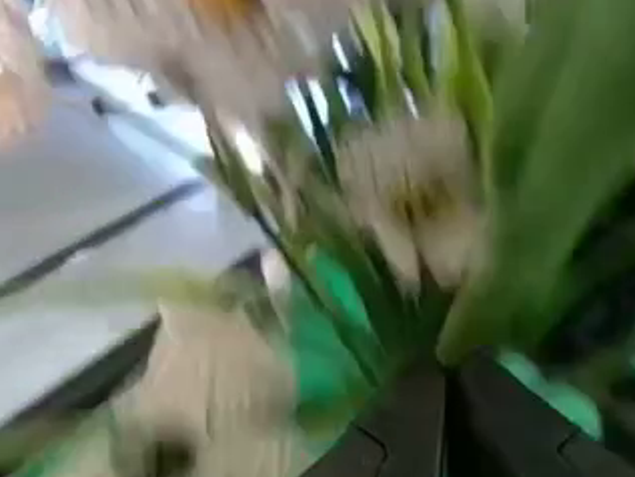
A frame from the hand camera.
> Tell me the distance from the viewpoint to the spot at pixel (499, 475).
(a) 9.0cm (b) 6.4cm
b
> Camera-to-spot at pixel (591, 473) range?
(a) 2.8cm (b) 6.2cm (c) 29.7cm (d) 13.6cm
b
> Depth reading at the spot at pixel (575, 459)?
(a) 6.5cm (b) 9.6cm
a
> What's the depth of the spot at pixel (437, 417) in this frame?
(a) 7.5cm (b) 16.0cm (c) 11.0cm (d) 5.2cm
a
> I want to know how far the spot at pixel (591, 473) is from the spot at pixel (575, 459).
0.3cm.
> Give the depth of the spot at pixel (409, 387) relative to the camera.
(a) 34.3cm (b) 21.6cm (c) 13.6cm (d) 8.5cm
d
